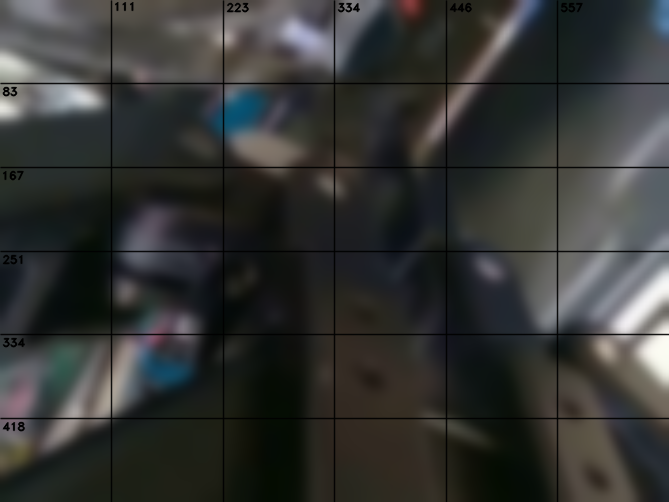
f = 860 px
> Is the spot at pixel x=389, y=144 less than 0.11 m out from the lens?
no
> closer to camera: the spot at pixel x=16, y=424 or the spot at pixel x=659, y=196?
spot at pixel x=659, y=196
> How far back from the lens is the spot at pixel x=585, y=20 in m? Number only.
0.234
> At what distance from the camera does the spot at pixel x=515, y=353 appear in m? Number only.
0.100
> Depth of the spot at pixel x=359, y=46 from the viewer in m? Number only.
0.155
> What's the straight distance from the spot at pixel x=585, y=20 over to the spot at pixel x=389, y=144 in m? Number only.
0.119
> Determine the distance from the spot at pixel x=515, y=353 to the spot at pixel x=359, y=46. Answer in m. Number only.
0.076
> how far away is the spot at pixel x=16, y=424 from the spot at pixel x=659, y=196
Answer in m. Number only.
0.211
